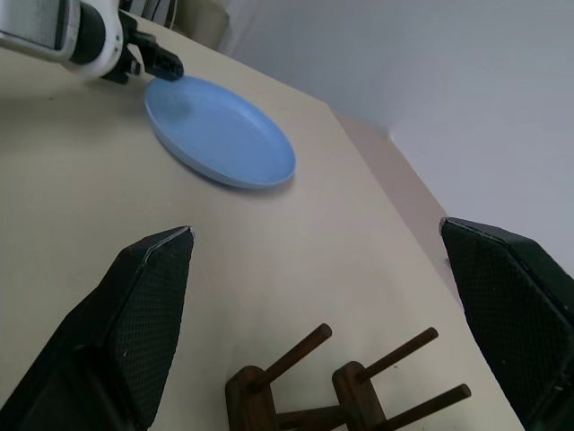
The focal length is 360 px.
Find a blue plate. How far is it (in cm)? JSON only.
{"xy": [212, 129], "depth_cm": 43.0}
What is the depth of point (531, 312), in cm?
6.5
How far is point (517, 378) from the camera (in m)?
0.070
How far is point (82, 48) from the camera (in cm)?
26.8
